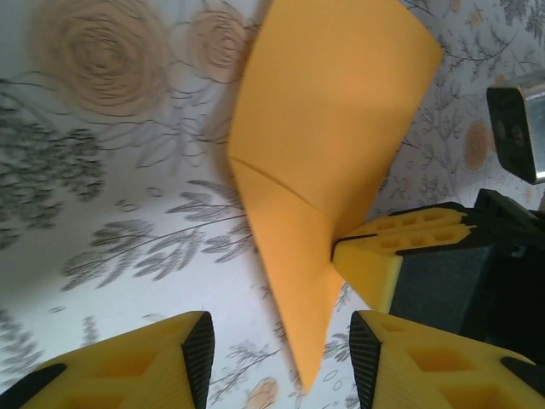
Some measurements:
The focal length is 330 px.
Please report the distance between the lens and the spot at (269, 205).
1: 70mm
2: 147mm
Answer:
2
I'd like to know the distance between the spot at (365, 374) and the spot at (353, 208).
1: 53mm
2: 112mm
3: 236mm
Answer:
2
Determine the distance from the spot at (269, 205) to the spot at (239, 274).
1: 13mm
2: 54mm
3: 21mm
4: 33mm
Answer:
4
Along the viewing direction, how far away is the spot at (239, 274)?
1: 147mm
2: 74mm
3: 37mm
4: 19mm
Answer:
1
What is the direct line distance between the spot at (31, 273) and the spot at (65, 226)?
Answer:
17mm
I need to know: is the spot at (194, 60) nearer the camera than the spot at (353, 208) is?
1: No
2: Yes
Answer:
2
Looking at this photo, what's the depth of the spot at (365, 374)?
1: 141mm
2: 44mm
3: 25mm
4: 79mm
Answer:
4
